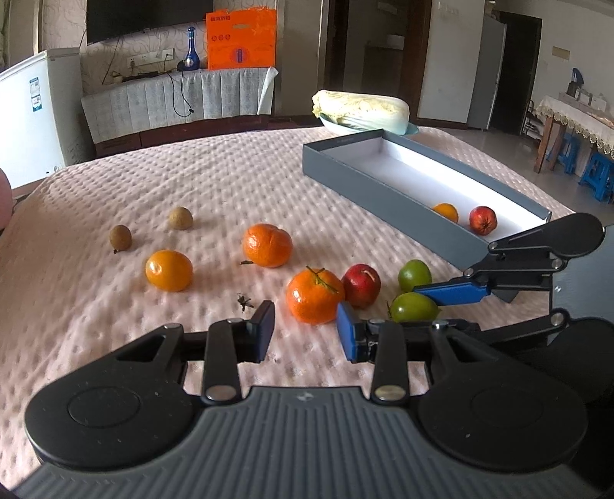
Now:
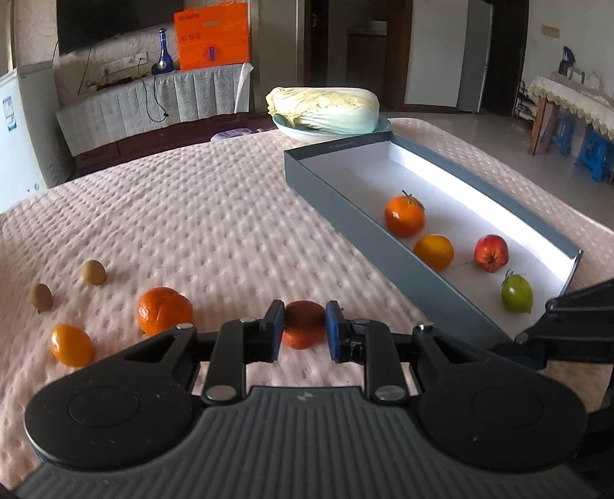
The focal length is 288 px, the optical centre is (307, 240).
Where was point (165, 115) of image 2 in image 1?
[190, 111]
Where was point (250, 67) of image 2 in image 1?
[275, 72]
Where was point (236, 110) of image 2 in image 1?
[259, 112]
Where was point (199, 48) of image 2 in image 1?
[227, 49]
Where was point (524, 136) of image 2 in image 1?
[530, 155]
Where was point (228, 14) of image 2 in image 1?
[257, 18]
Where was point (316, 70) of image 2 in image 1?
[333, 80]
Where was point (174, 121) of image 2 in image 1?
[198, 117]
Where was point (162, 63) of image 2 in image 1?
[189, 61]
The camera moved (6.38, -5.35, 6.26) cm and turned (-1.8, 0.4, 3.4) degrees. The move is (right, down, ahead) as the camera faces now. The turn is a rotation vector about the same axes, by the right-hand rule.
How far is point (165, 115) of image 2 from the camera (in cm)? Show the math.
Same point in image 1: (190, 111)
Lens distortion: too large to triangulate
Estimated depth ≈ 137.0 cm
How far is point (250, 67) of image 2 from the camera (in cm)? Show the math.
Same point in image 1: (275, 72)
Lens distortion: too large to triangulate
Estimated depth ≈ 140.3 cm
